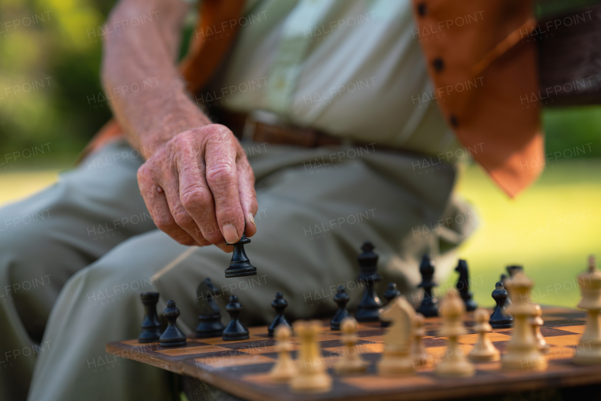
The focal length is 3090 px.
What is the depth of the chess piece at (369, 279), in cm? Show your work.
Edge pixels: (370, 242), (367, 321)
Physical size ≈ 7.6 cm
Size in the image = sqrt((370 - 367)^2 + (321 - 242)^2) = 79 px
Depth = focal length * physical size / size in the image = 3090 * 7.6 / 79 = 297.3 cm
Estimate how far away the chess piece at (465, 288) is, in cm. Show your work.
Edge pixels: (459, 259), (472, 311)
Physical size ≈ 5.1 cm
Size in the image = sqrt((472 - 459)^2 + (311 - 259)^2) = 54 px
Depth = focal length * physical size / size in the image = 3090 * 5.1 / 54 = 291.8 cm
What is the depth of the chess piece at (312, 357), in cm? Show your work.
Edge pixels: (310, 321), (310, 391)
Physical size ≈ 6.0 cm
Size in the image = 391 - 321 = 70 px
Depth = focal length * physical size / size in the image = 3090 * 6.0 / 70 = 264.9 cm
